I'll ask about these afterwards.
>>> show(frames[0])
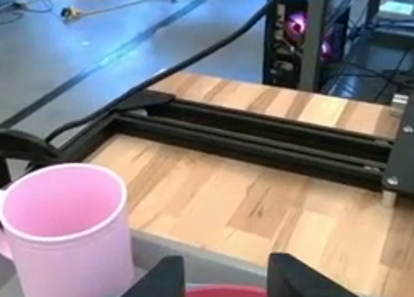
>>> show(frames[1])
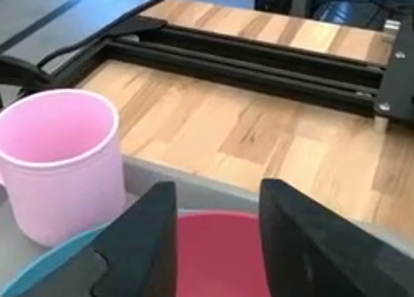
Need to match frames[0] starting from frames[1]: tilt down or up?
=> up
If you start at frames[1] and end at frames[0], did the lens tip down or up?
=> up
